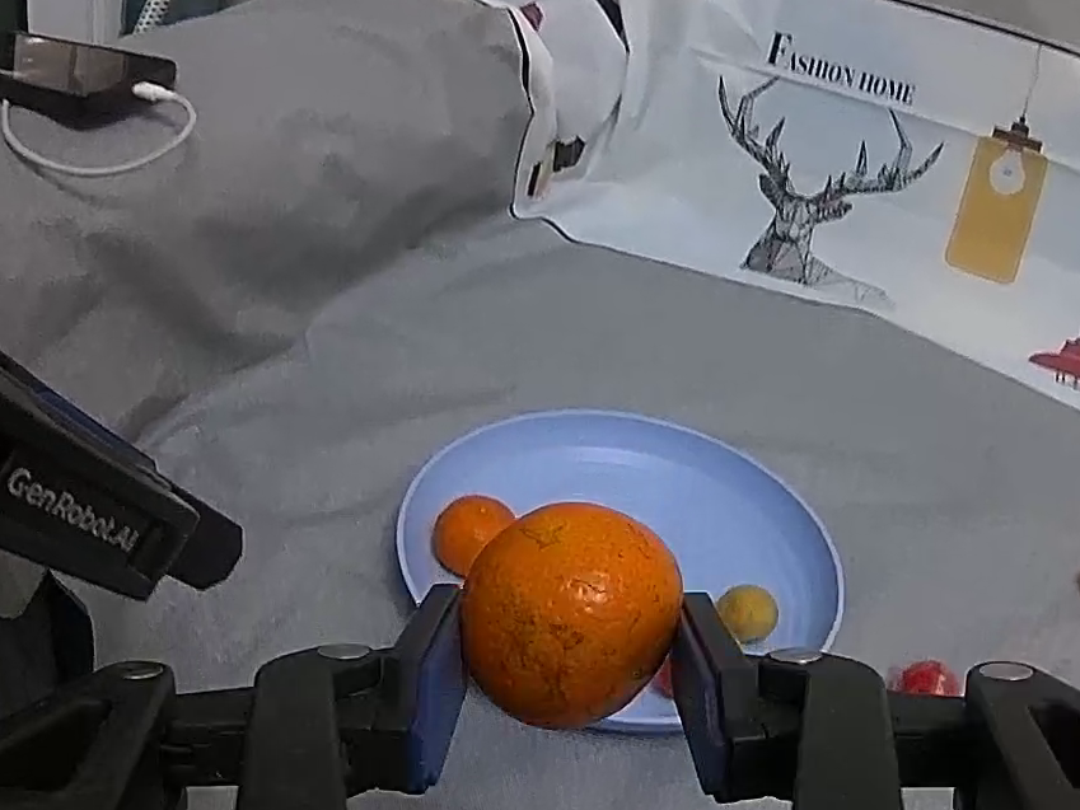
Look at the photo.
Determine the physical width of the orange fruit located at <571, 607>. 3.3 centimetres
Report the depth value at the blue plate. 46.4 centimetres
Which sits closer to the camera, the orange fruit located at <571, 607> or the yellow-green fruit located at <756, 607>, in this frame? the orange fruit
